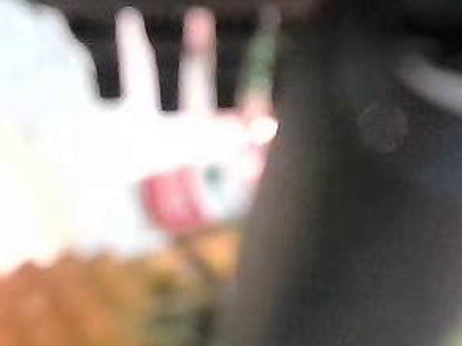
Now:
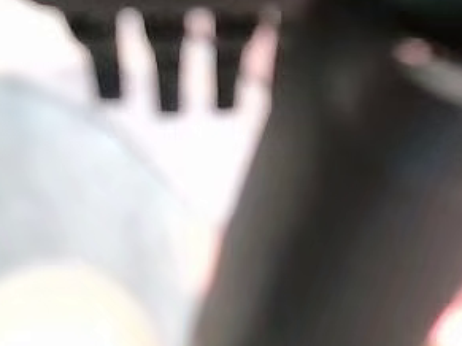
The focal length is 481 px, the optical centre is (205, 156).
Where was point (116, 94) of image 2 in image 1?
on the gripper
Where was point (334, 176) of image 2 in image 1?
on the gripper
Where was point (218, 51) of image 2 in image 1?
on the gripper
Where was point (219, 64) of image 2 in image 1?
on the gripper
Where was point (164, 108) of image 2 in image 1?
on the gripper
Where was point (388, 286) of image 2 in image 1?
on the gripper
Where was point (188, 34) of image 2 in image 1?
on the gripper
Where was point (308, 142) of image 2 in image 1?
on the gripper
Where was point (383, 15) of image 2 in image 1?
on the gripper
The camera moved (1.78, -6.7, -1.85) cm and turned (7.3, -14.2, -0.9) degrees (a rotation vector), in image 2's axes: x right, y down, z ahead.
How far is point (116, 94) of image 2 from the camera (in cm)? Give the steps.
In image 1: it moves with the camera, so can't triangulate
Depth ≈ 16.7 cm
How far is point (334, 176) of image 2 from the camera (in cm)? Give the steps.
In image 1: it moves with the camera, so can't triangulate
Depth ≈ 5.9 cm
